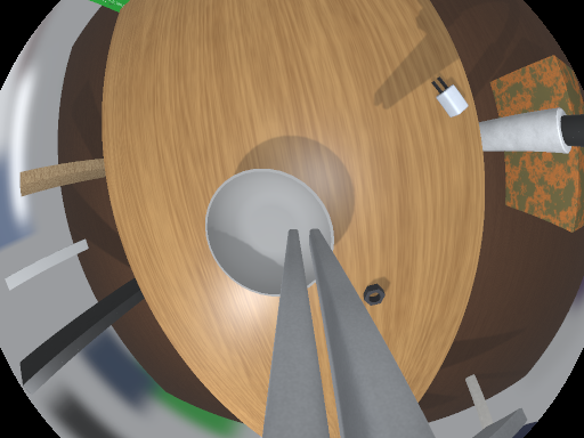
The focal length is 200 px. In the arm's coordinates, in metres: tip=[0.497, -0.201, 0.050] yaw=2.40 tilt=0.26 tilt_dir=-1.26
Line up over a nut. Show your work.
Nut: pixel (375, 298)
Where the gripper would land: (316, 205)
Gap right in the picture: about 0.088 m
Gap up in the picture: about -0.128 m
Picture right, in the arm's axes = (cos(yaw), sin(yaw)) = (cos(2.40), sin(2.40)) = (-0.737, 0.675)
Picture up, in the arm's axes = (-sin(yaw), cos(yaw)) = (-0.675, -0.737)
Move = gap right * picture right + gap up * picture up = 0.088 * (-0.737, 0.675) + (-0.128) * (-0.675, -0.737) = (0.022, 0.154) m
Target = tip + move = (0.497, -0.201) + (0.022, 0.154) = (0.519, -0.047) m
Distance to move = sqrt(0.022^2 + 0.154^2) = 0.156 m
Lined up to begin with (within 0.02 m)? 0.156 >= 0.02, so no
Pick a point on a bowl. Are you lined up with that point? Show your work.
Bowl: pixel (262, 227)
Where the gripper would land: (316, 205)
Gap right in the picture: about -0.068 m
Gap up in the picture: about -0.034 m
Picture right, in the arm's axes = (cos(yaw), sin(yaw)) = (cos(2.40), sin(2.40)) = (-0.737, 0.675)
Picture up, in the arm's axes = (-sin(yaw), cos(yaw)) = (-0.675, -0.737)
Move = gap right * picture right + gap up * picture up = -0.068 * (-0.737, 0.675) + (-0.034) * (-0.675, -0.737) = (0.073, -0.021) m
Target = tip + move = (0.497, -0.201) + (0.073, -0.021) = (0.570, -0.222) m
Distance to move = sqrt(0.073^2 + (-0.021)^2) = 0.076 m
Lined up (within 0.02 m)? 0.076 >= 0.02, so no
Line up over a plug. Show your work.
Plug: pixel (451, 98)
Where the gripper would land: (316, 205)
Gap right in the picture: about 0.156 m
Gap up in the picture: about 0.133 m
Picture right, in the arm's axes = (cos(yaw), sin(yaw)) = (cos(2.40), sin(2.40)) = (-0.737, 0.675)
Picture up, in the arm's axes = (-sin(yaw), cos(yaw)) = (-0.675, -0.737)
Move = gap right * picture right + gap up * picture up = 0.156 * (-0.737, 0.675) + 0.133 * (-0.675, -0.737) = (-0.205, 0.007) m
Target = tip + move = (0.497, -0.201) + (-0.205, 0.007) = (0.292, -0.194) m
Distance to move = sqrt((-0.205)^2 + 0.007^2) = 0.205 m
Lined up to begin with (within 0.02 m)? 0.205 >= 0.02, so no
